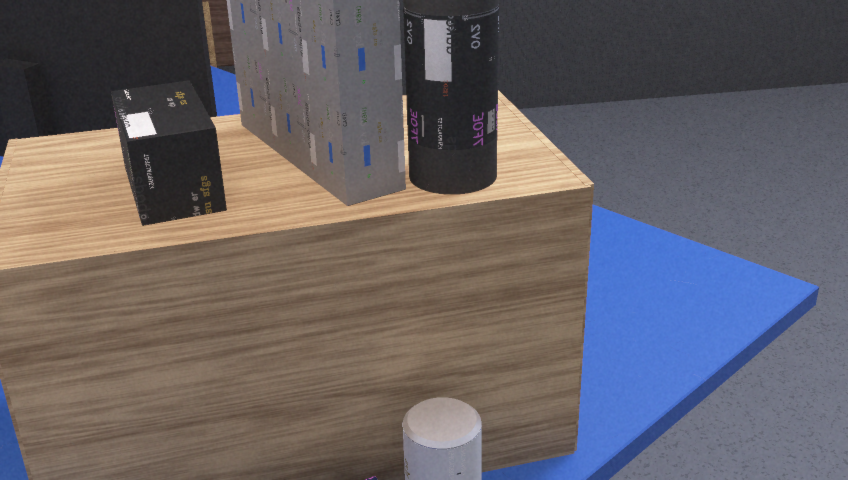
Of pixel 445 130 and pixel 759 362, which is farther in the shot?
pixel 759 362

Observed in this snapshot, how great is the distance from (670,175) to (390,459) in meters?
2.687

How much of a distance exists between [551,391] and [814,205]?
8.341ft

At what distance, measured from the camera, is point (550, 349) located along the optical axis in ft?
2.895

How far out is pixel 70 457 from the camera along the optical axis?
80.1 centimetres

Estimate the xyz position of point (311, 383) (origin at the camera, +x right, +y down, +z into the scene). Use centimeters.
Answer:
(-9.6, 12.3, 83.1)

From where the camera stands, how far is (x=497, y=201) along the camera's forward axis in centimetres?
79.7

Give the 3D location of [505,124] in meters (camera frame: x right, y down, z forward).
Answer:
(0.079, -0.112, 0.944)

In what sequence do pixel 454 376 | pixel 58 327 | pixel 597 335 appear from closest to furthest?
pixel 58 327 → pixel 454 376 → pixel 597 335

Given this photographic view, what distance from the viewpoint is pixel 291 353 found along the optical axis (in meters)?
0.812

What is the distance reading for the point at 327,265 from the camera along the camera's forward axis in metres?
0.782

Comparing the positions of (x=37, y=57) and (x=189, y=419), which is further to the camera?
(x=37, y=57)

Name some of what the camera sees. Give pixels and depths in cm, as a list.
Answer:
- box [169, 152]: 75.0 cm

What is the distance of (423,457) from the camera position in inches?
31.19

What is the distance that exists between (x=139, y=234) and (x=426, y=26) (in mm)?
275

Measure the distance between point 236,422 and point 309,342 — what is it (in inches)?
3.82

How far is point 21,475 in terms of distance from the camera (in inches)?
37.04

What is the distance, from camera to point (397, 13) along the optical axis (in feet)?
2.445
